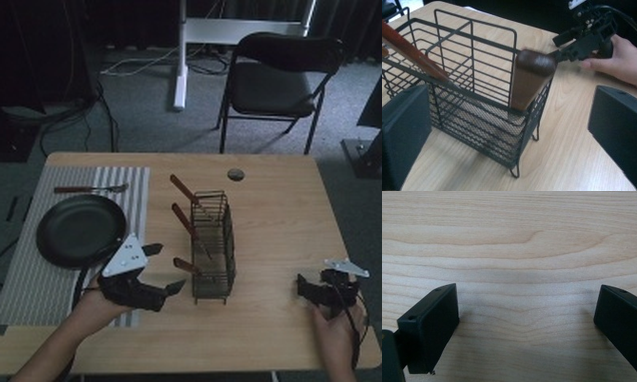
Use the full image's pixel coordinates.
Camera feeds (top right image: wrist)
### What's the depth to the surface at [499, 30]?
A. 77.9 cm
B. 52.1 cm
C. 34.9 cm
B

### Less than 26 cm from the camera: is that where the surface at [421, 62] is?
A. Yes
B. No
A

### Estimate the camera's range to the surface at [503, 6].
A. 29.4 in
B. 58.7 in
B

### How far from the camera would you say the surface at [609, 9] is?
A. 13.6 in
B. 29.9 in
A

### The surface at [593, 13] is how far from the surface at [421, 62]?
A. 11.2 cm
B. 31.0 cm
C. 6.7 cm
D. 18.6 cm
B

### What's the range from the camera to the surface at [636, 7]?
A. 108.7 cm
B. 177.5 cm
A

